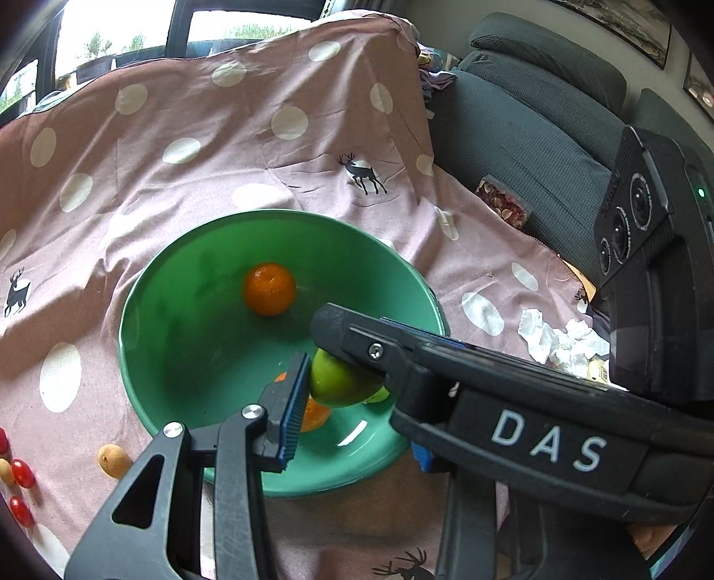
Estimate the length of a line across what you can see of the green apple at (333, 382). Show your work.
True size ≈ 2.5 cm
Endpoints: (311, 372), (367, 398)
Size in the image = √((367 - 311)² + (398 - 372)²) = 62 px
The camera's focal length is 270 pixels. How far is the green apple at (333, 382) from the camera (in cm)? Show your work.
Distance = focal length · true size / size in the image = 270 · 2.5 / 62 = 10.9 cm
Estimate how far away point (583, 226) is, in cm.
42.8
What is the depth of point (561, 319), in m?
0.39
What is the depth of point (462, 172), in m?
0.54
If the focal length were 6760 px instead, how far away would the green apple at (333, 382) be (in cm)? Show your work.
Distance = focal length · true size / size in the image = 6760 · 2.5 / 62 = 272.6 cm
